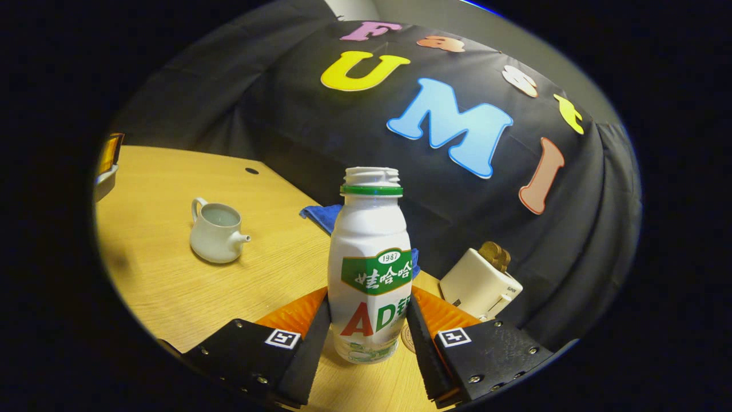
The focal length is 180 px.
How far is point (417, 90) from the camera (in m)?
0.46
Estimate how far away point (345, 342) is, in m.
0.11
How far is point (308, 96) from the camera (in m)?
0.56
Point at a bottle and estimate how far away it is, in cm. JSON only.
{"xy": [369, 259], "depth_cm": 9.2}
